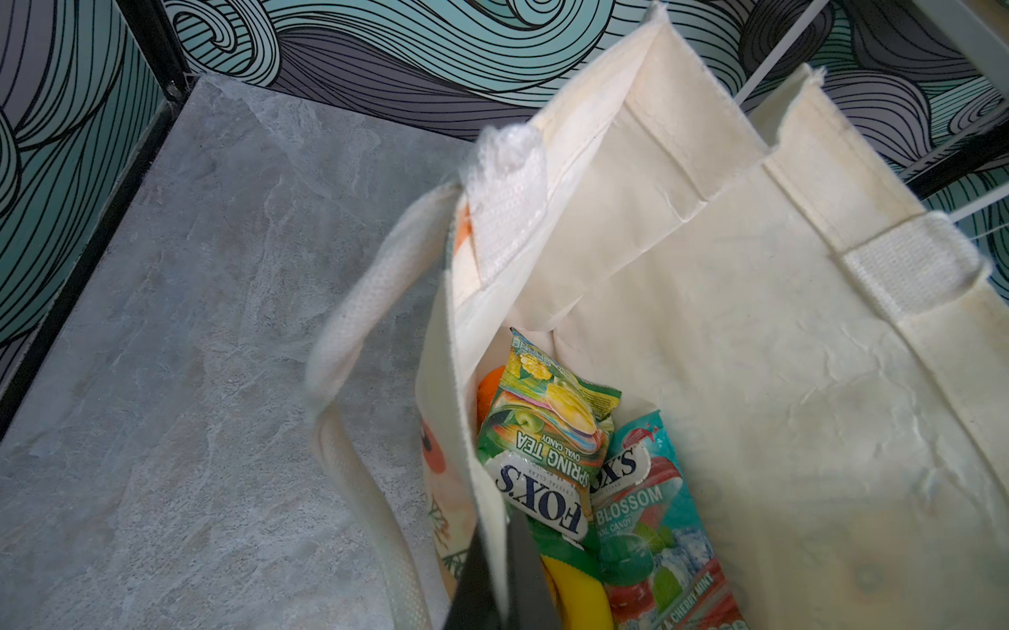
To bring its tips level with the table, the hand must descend 26 cm.
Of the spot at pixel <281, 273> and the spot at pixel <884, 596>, the spot at pixel <884, 596> is higher.
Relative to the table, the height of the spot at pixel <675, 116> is 29 cm.
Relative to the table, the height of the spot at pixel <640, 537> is 10 cm.
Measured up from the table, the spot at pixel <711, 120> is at 30 cm.
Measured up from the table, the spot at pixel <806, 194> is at 28 cm.
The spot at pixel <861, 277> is 28 cm above the table.
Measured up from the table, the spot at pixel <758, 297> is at 24 cm.
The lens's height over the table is 36 cm.
